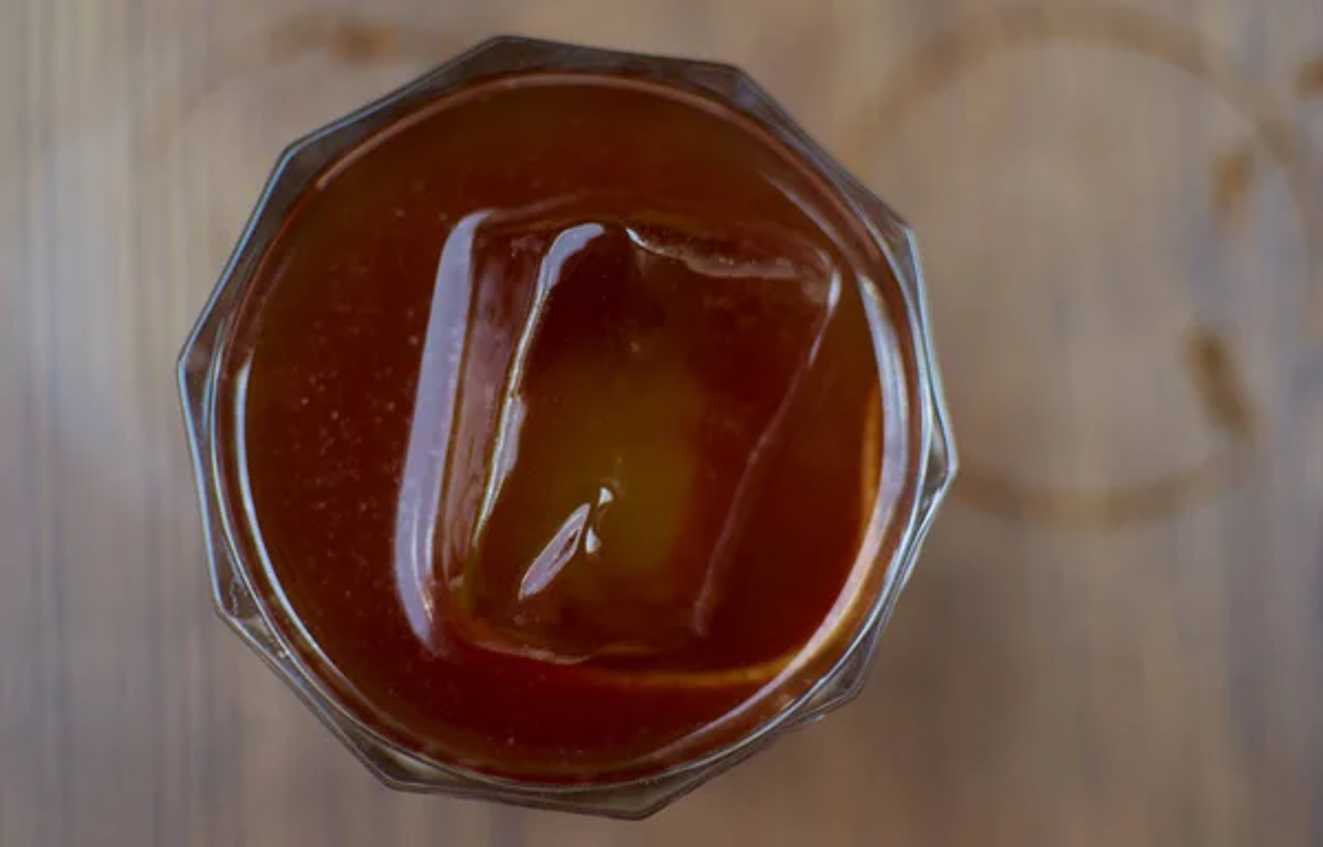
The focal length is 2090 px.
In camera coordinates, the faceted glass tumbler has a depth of 23 centimetres.
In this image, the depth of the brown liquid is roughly 23 centimetres.
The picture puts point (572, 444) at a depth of 23 centimetres.
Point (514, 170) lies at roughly 23 centimetres from the camera.
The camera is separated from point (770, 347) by 23 centimetres.
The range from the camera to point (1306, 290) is 25 centimetres.
